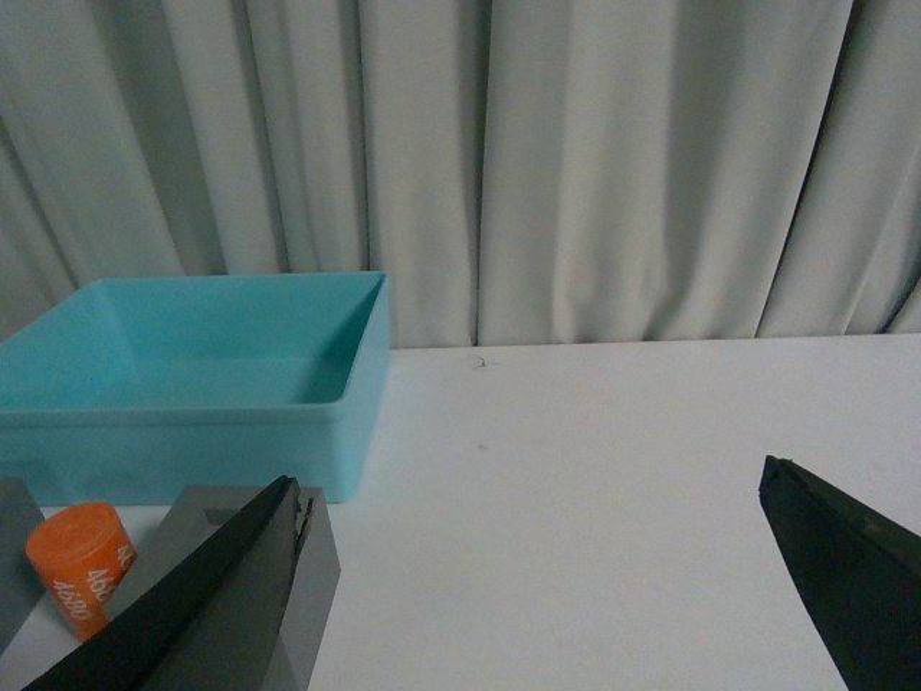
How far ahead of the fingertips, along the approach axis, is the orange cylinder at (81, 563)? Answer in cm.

approx. 14.0cm

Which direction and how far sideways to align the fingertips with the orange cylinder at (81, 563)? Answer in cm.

22.2cm to the left

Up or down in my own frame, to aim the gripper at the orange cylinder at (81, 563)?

down

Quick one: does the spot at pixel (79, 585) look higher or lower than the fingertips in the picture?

lower

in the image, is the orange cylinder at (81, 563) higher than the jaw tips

no

